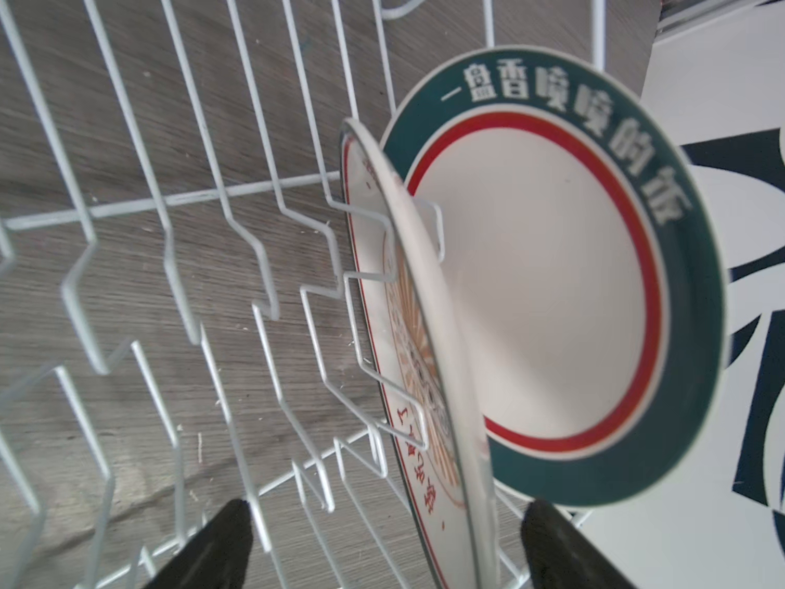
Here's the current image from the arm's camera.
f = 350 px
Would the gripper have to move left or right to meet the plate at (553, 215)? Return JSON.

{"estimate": "right"}

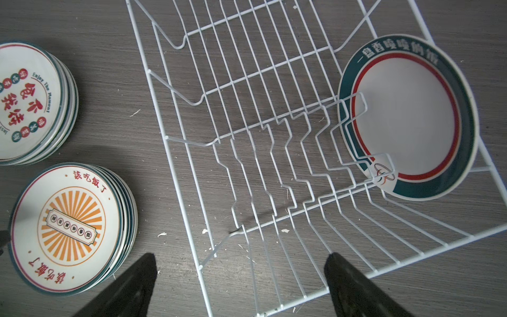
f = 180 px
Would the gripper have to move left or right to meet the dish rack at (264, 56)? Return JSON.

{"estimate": "right"}

